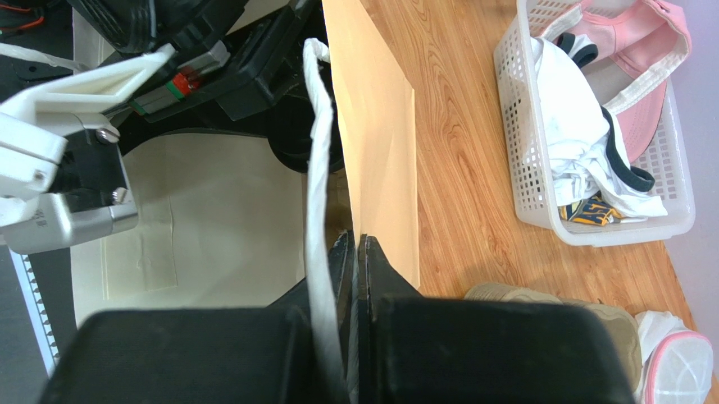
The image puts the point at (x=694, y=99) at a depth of 21 in.
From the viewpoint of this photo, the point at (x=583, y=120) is 20 in away.
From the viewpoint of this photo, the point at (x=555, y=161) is 20 in away.
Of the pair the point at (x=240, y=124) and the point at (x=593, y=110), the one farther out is the point at (x=593, y=110).
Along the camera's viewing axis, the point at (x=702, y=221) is 23 in out.
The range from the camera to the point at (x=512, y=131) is 21 in.
